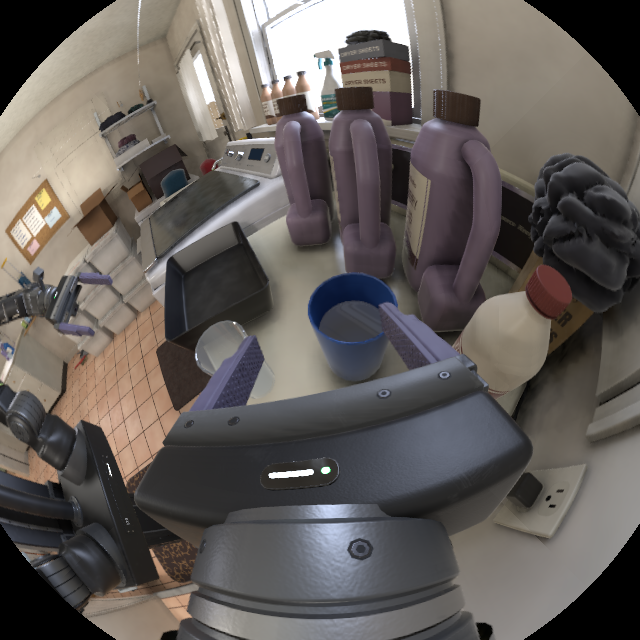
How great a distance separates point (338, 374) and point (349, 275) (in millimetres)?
142

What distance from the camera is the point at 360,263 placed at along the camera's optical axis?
388mm

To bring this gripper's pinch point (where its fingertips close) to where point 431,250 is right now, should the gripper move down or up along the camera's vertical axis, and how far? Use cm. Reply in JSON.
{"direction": "up", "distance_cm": 11.5}

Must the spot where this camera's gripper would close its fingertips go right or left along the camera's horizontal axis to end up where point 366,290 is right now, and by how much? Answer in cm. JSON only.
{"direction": "right", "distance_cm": 6.0}

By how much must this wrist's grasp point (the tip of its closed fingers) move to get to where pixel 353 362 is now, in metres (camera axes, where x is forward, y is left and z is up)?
(0.075, -0.040, -0.038)

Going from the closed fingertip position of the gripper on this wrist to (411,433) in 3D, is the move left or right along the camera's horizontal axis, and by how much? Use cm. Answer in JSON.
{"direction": "right", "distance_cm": 2.3}

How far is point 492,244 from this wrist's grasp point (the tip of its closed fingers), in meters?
0.216

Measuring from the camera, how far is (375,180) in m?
0.269

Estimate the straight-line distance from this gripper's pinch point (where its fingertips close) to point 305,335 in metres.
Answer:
0.204

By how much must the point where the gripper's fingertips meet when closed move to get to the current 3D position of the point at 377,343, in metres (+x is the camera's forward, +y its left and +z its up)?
(0.044, -0.060, -0.013)

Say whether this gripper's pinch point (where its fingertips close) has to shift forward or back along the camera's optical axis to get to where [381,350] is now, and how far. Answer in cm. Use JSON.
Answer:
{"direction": "forward", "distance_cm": 7.2}

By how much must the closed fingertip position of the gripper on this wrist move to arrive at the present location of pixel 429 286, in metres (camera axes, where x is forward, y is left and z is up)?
(0.121, -0.161, 0.060)

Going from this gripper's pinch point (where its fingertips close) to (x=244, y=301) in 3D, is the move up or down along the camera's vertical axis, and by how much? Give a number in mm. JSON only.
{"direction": "up", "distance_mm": 42}

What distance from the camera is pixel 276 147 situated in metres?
0.385

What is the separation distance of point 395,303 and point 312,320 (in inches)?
3.63

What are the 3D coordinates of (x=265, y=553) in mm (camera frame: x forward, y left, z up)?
(21, 8, -36)

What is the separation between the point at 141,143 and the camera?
1138 millimetres

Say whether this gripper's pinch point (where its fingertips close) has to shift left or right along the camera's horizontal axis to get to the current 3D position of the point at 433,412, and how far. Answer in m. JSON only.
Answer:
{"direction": "right", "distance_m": 0.030}

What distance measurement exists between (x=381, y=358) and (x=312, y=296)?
12.4cm

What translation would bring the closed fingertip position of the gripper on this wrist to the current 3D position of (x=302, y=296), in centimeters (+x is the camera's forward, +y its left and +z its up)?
(25.3, 3.3, 5.6)
